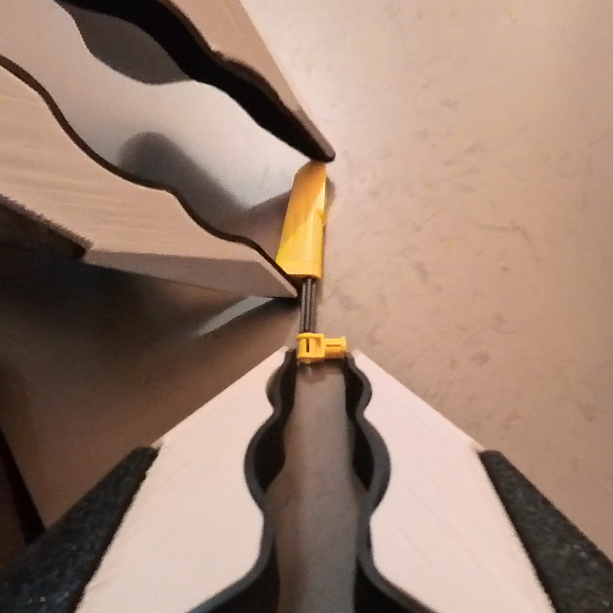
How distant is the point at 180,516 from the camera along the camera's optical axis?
0.076 metres

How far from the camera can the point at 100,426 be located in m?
0.147

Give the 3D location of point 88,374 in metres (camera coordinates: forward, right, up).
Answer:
(0.154, -0.069, -0.023)

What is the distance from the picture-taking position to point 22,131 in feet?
0.368

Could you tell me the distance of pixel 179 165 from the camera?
0.609 feet

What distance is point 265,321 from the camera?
161mm

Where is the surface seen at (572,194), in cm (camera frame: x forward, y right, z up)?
(18.1, 9.6, 3.8)

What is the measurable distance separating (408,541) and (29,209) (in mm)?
104

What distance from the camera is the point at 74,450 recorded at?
0.472 ft

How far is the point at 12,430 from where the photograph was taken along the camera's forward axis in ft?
0.481

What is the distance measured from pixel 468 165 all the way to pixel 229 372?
11.4 cm

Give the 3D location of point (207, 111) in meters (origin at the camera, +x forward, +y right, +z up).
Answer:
(0.195, -0.035, 0.067)

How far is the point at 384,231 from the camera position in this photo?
17.5 cm

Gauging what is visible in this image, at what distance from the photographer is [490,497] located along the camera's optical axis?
7.8 cm
